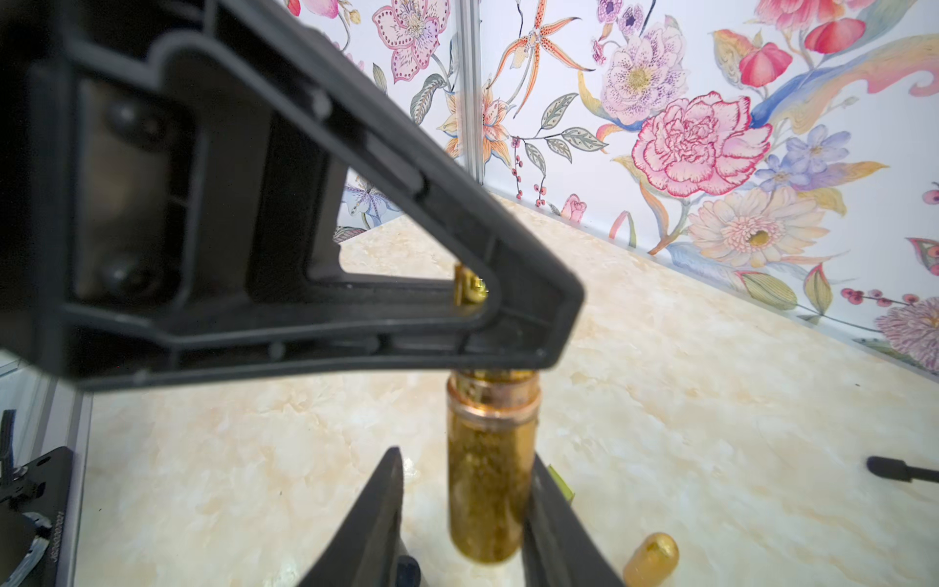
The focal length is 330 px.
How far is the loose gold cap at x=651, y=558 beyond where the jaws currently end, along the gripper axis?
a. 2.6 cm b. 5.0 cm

b

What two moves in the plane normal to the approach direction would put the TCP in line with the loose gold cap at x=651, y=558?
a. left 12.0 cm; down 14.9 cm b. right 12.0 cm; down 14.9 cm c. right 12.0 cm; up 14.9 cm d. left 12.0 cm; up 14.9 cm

b

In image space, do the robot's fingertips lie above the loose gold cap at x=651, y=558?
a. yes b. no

a

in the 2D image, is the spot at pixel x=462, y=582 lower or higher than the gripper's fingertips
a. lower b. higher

a

